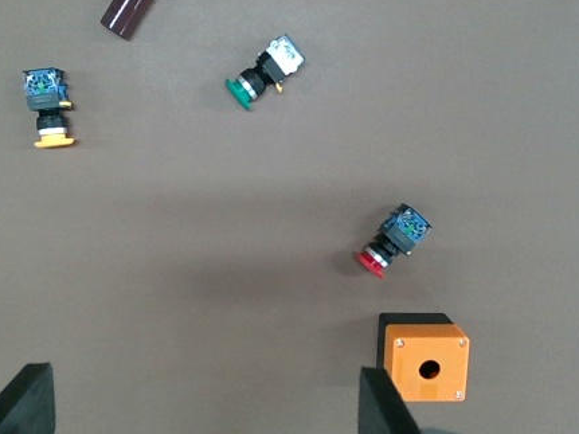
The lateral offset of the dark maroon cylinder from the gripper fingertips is 4.1 in to the left.
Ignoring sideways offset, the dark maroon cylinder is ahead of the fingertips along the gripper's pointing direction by 14.7 in.
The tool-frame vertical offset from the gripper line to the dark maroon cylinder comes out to 7.4 in up.
